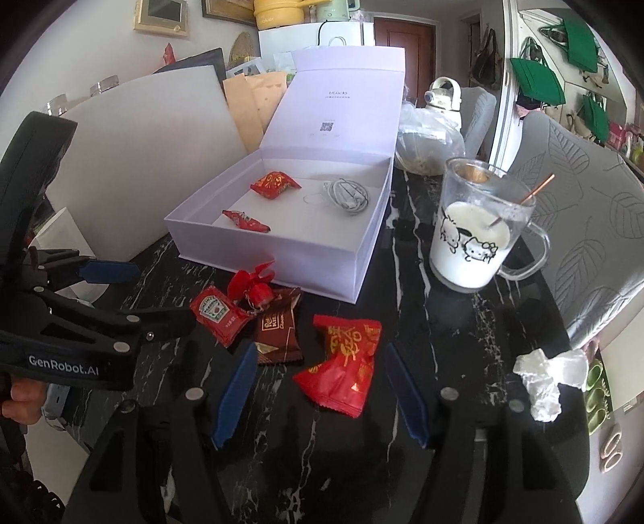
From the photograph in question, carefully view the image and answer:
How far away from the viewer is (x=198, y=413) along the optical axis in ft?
0.215

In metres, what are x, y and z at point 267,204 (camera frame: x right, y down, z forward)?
(-0.076, -0.106, 0.340)

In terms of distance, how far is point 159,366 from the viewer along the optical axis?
0.592 ft

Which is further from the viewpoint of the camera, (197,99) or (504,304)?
(197,99)

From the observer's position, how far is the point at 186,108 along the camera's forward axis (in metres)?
0.279

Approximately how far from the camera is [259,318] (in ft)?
0.666

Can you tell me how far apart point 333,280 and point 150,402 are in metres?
0.197

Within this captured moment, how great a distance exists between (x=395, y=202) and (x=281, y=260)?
0.211 m

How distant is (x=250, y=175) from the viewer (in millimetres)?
371

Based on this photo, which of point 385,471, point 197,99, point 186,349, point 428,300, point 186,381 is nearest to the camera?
point 385,471

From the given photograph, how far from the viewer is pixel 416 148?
35.7cm

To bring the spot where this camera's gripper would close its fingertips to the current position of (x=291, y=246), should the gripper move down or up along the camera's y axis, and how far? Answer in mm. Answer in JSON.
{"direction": "up", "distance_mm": 63}

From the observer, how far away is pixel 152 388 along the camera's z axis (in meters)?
0.165

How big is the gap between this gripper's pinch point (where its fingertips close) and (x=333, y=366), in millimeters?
28

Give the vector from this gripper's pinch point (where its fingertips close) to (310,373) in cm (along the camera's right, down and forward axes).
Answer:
(-0.7, 2.3, 1.9)

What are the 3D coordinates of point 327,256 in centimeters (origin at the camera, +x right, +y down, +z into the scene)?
(0.6, -1.7, 19.0)

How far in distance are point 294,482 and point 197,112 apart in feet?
1.568

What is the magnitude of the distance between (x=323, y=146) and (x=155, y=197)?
0.265m

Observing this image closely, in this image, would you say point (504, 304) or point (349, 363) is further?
point (504, 304)

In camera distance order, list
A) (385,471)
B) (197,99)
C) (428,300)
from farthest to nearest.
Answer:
(197,99)
(428,300)
(385,471)

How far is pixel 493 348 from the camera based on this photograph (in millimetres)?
174

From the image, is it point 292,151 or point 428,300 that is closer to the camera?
point 428,300

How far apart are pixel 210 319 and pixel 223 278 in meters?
0.058

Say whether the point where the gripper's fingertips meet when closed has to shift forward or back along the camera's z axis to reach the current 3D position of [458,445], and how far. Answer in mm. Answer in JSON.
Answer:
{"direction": "back", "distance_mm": 80}

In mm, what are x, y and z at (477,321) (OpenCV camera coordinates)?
(146, 40, 195)

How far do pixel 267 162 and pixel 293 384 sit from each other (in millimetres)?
363

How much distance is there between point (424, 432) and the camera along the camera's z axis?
0.063 m
